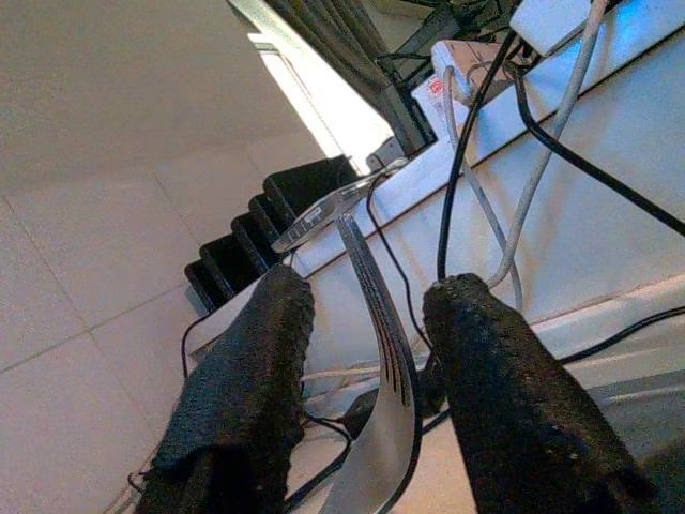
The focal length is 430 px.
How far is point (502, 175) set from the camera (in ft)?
1.187

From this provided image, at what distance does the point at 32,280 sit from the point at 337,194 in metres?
0.642

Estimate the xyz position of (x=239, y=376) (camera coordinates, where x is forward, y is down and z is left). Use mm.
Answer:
(65, 19, 16)

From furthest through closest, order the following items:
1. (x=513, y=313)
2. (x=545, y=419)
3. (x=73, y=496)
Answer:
(x=73, y=496) > (x=513, y=313) > (x=545, y=419)

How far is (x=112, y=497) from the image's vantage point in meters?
0.674

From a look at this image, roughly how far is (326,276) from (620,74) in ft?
1.231

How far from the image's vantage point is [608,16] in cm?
27.7

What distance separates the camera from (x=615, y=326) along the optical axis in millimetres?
358

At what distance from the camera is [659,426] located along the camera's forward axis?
10.73 inches

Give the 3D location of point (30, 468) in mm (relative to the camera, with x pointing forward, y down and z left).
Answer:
(635, 317, 462)

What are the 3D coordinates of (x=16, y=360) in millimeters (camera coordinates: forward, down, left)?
(687, 171, 524)

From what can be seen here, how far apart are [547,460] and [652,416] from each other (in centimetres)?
29.5

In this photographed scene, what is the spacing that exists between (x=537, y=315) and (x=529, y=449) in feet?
1.234

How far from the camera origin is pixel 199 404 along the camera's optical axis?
2.43 inches

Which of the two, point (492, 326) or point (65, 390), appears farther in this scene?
point (65, 390)

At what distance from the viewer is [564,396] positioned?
62mm

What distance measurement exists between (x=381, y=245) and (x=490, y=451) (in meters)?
0.415

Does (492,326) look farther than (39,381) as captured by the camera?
No

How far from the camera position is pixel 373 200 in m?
0.447

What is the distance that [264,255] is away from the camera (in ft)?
2.269

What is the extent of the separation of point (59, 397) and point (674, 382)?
2.658ft

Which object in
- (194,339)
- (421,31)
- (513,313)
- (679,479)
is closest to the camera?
(513,313)

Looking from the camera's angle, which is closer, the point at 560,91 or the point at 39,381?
the point at 560,91
